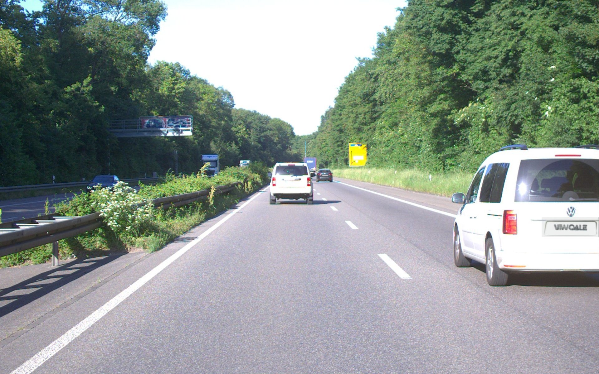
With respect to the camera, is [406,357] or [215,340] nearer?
[406,357]

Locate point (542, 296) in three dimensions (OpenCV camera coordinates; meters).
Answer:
(2.95, 1.35, 12.84)

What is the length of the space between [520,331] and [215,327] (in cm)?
286

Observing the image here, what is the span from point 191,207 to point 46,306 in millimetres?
19118

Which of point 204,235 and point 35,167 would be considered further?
point 35,167

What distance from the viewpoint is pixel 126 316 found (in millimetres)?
10849

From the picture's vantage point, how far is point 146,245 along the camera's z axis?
2024 cm

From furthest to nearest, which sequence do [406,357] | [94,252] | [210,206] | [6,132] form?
1. [6,132]
2. [210,206]
3. [94,252]
4. [406,357]

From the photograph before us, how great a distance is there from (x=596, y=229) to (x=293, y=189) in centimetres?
3122

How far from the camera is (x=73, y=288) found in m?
13.6

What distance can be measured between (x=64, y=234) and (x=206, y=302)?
563 cm

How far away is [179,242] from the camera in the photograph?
2156 centimetres

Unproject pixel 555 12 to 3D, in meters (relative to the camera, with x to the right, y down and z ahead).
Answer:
(12.69, -8.33, 52.59)

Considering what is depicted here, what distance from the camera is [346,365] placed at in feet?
27.3

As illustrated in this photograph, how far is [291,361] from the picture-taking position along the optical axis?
841 cm

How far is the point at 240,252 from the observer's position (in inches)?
747

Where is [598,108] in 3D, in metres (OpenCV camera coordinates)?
(11.64, -2.85, 41.28)

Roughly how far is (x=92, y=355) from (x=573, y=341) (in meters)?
4.15

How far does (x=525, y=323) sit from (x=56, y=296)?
557cm

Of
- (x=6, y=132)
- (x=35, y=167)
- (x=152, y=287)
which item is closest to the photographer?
(x=152, y=287)

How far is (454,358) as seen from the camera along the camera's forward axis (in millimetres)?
8524

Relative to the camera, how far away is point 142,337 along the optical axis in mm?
9517

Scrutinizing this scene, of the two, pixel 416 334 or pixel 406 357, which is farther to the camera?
pixel 416 334
